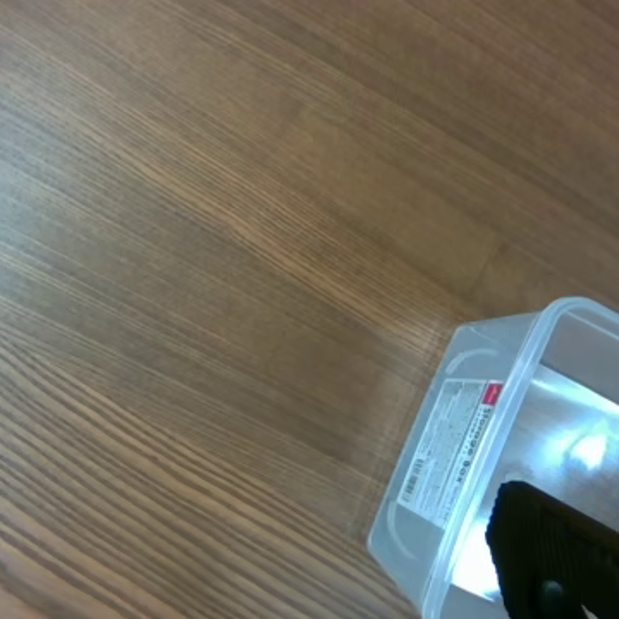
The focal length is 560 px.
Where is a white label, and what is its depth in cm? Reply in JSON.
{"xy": [461, 411], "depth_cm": 30.3}
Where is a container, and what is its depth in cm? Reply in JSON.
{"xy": [576, 406], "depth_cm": 37.8}
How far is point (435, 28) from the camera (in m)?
0.375
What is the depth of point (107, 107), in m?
0.335
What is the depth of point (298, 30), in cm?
35.8
